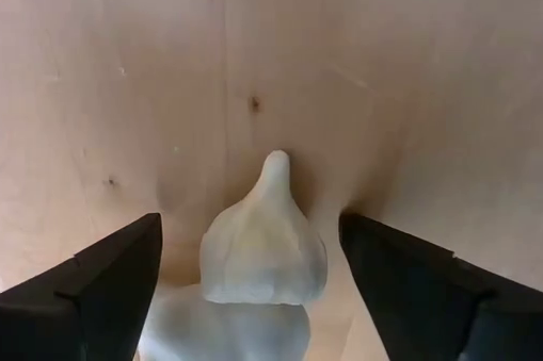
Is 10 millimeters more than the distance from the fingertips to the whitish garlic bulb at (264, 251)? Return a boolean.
false
